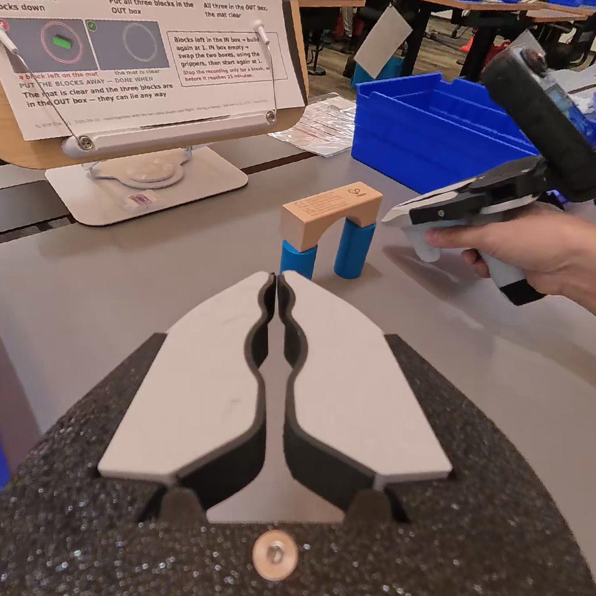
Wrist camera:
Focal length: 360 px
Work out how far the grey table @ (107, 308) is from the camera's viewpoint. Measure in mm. That's 310mm.
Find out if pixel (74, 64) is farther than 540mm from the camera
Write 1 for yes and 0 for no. 0
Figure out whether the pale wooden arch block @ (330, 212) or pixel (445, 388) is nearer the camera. Pixel (445, 388), I think.
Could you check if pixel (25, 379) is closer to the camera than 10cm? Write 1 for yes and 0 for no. 0
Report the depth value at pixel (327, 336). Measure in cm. Approximately 9.4cm.
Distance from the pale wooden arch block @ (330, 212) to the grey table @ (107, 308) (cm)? Roughly 20.8cm in a straight line.
